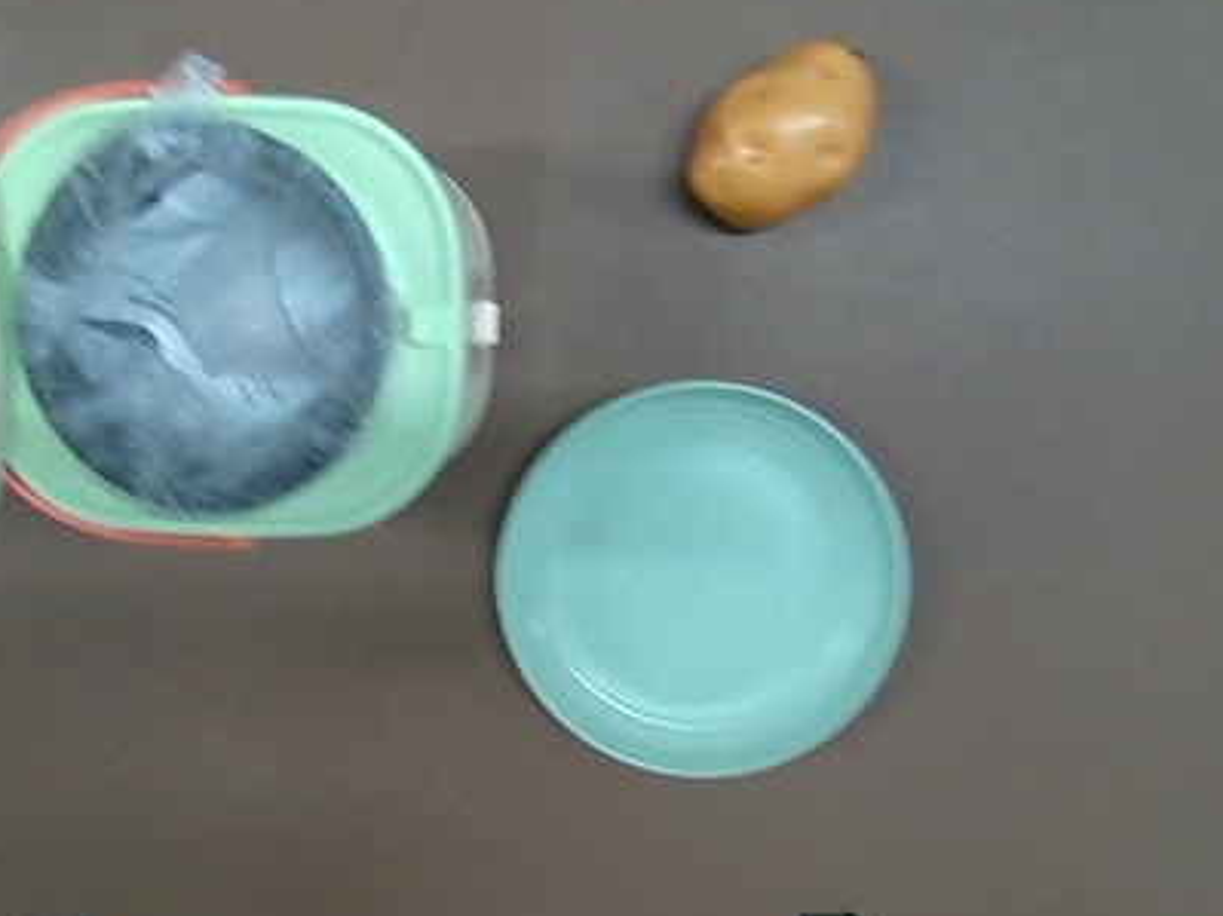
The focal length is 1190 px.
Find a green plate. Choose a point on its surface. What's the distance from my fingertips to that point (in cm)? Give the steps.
Where the fingertips would meet: pixel (460, 904), depth ≈ 15.5 cm
Green plate: pixel (700, 565), depth ≈ 59.7 cm
Forward = object depth − fingertip depth = 59.7 − 15.5 = 44.2 cm
Right of the fingertips ≈ 9.3 cm
Down from the fingertips ≈ -2.0 cm
Distance = √(forward² + right² + down²) = √(44.2² + 9.3² + (-2.0)²) = 45.2 cm
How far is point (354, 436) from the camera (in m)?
0.424
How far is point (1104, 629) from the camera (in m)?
0.584
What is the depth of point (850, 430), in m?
0.583
